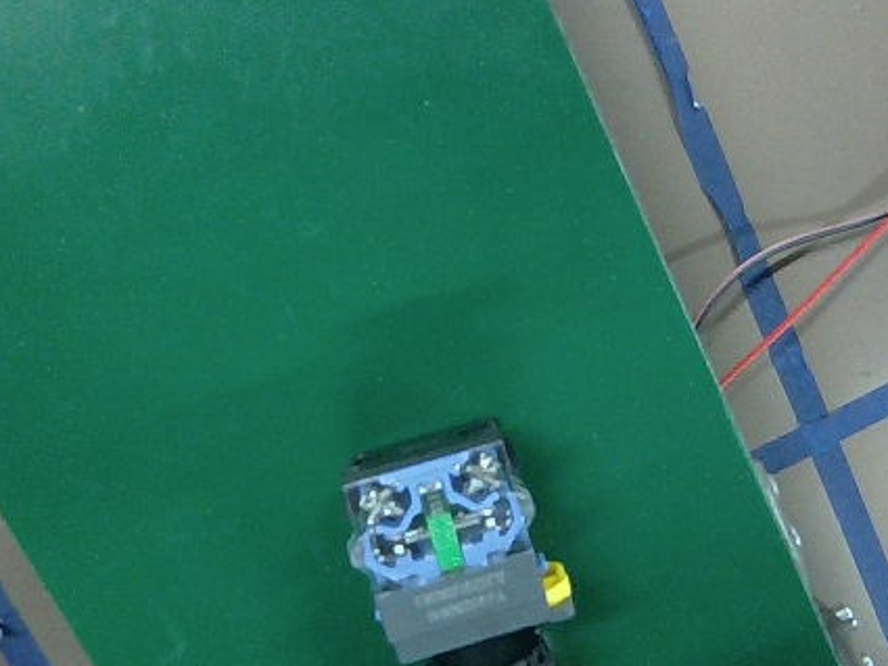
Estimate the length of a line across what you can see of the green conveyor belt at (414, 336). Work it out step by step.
Physical size ≈ 14.7 cm
Edge pixels: (7, 514), (648, 235)
Apparent size = √((648 - 7)² + (514 - 235)²) = 699 px
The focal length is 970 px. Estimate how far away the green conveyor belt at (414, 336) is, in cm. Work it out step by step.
Distance from the camera = focal length × physical size / apparent size = 970 × 14.7 / 699 = 20.4 cm
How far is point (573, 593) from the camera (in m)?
0.221
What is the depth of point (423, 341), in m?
0.209
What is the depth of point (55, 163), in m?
0.194
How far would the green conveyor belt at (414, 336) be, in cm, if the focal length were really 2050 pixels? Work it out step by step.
Distance from the camera = focal length × physical size / apparent size = 2050 × 14.7 / 699 = 43.1 cm
